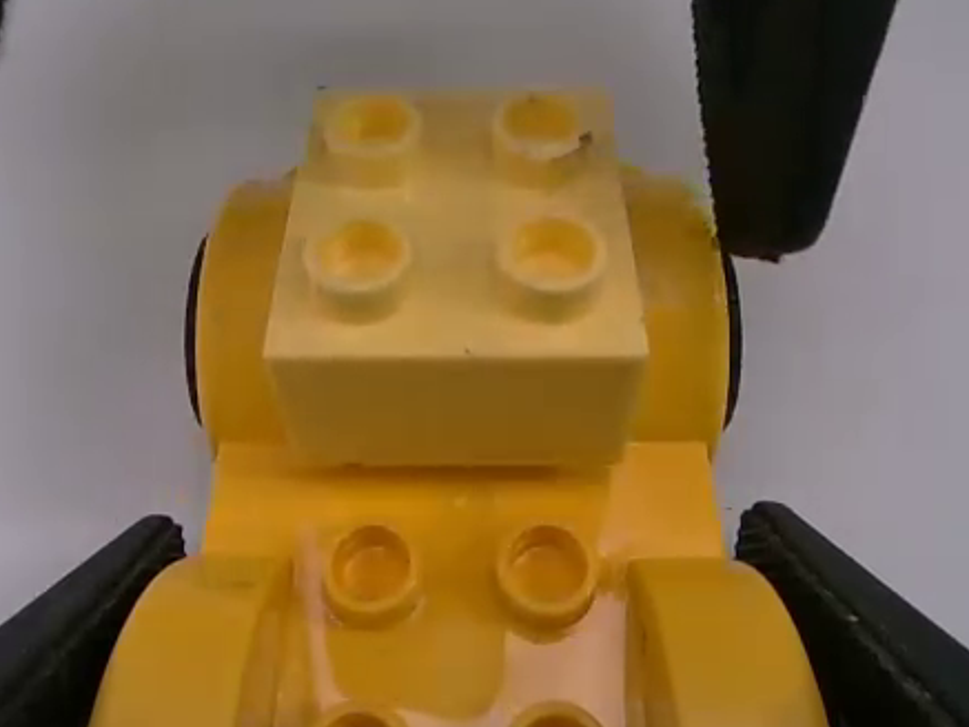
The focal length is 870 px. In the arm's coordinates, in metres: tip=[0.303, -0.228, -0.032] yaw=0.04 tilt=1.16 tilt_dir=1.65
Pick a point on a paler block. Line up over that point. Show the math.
Paler block: at (455, 404)
Going straight down, the gripper lands at: (460, 559)
Gap right in the picture: about 0.002 m
Gap up in the picture: about 0.005 m
Picture right, in the arm's axes = (cos(yaw), sin(yaw)) = (cos(0.04), sin(0.04)) = (0.999, 0.040)
Picture up, in the arm's axes = (-sin(yaw), cos(yaw)) = (-0.040, 0.999)
Move = gap right * picture right + gap up * picture up = 0.002 * (0.999, 0.040) + 0.005 * (-0.040, 0.999) = (0.002, 0.005) m
Goal = tip + move = (0.303, -0.228) + (0.002, 0.005) = (0.305, -0.223) m
Length of the move = sqrt(0.002^2 + 0.005^2) = 0.005 m
Lined up before moving (within 0.02 m)? 0.005 < 0.02, so yes
